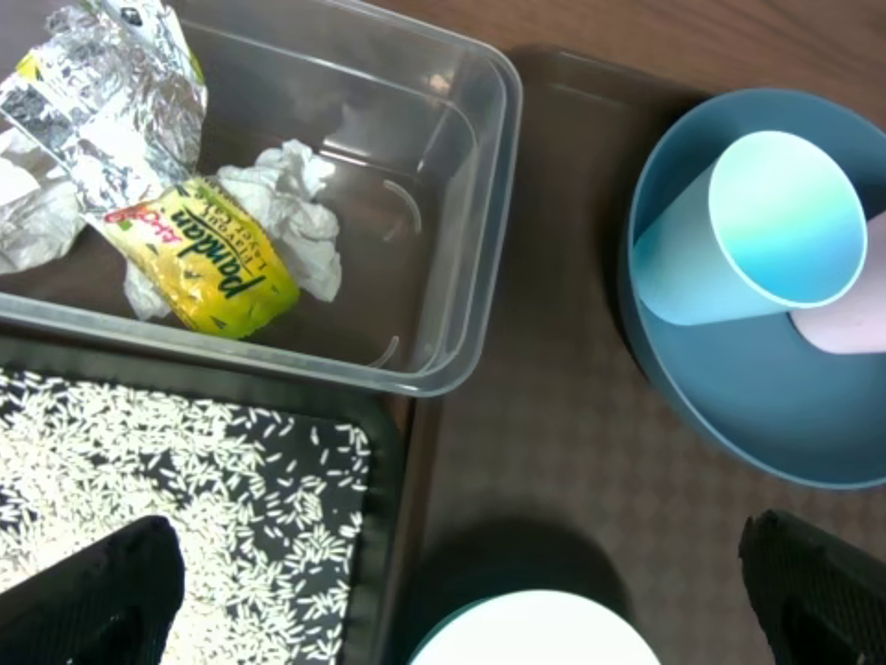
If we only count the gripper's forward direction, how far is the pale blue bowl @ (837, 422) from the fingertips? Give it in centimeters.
19.4
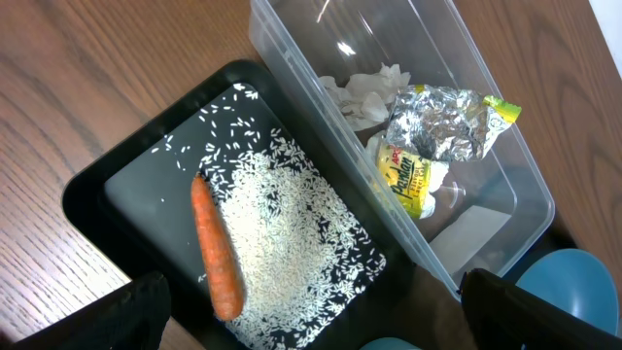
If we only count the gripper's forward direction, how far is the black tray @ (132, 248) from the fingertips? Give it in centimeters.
14.4
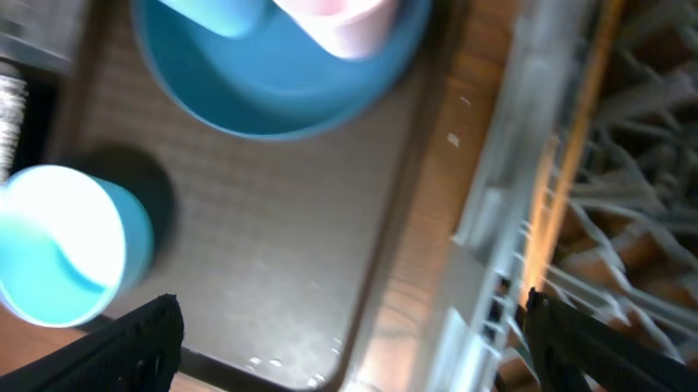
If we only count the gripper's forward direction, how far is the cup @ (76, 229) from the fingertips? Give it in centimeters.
19.1
